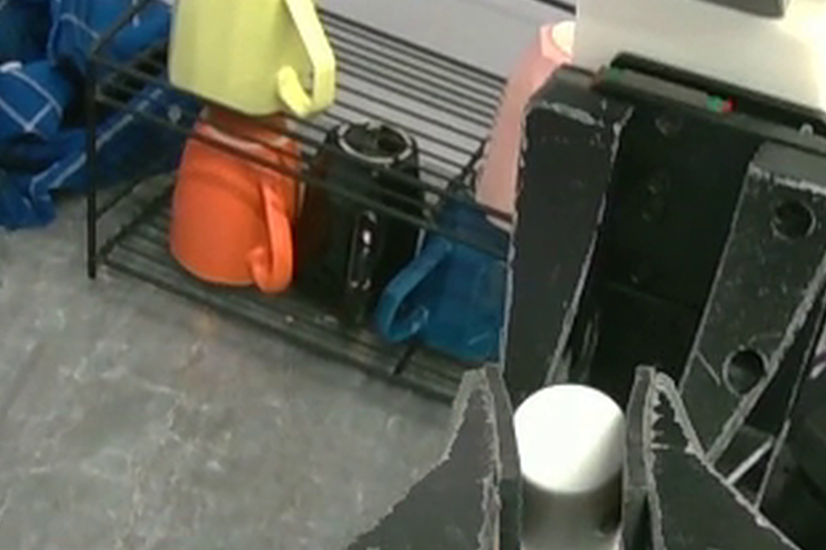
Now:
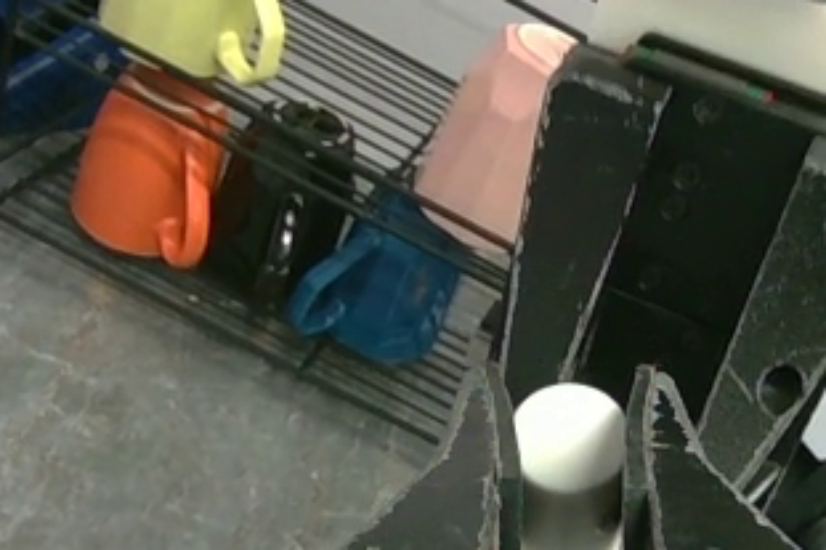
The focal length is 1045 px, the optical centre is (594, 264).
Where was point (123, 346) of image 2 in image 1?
[230, 372]
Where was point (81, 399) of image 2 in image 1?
[196, 425]
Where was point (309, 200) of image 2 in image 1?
[381, 217]
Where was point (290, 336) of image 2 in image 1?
[381, 344]
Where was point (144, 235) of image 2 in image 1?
[238, 265]
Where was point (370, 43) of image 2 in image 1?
[432, 50]
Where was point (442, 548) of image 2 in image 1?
on the gripper
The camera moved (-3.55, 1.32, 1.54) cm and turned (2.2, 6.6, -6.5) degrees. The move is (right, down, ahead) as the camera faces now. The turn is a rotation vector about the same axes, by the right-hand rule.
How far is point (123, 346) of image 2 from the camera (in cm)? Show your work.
Match in image 1: (230, 372)
Lens distortion: small
Without the rotation = (230, 372) rotated by (-2.2, -6.6, 6.5) degrees = (74, 368)
Disparity in x = 74 - 123 = -49 px
Pixels from centre = 74 - 594 = -520 px
Depth = (focal length · move right - pixels from centre · move ahead) / disparity = (1045 · (-3.55) - (-520) · 1.54) / (-49) = (-3709.75 - (-800.8)) / (-49) = -2908.95 / (-49) = 59.4 cm
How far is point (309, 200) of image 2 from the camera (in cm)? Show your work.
Match in image 1: (381, 217)
Lens distortion: small
Without the rotation = (381, 217) rotated by (-2.2, -6.6, 6.5) degrees = (257, 225)
Disparity in x = 257 - 309 = -52 px
Pixels from centre = 257 - 594 = -337 px
Depth = (focal length · move right - pixels from centre · move ahead) / disparity = (1045 · (-3.55) - (-337) · 1.54) / (-52) = (-3709.75 - (-518.98)) / (-52) = -3190.77 / (-52) = 61.4 cm
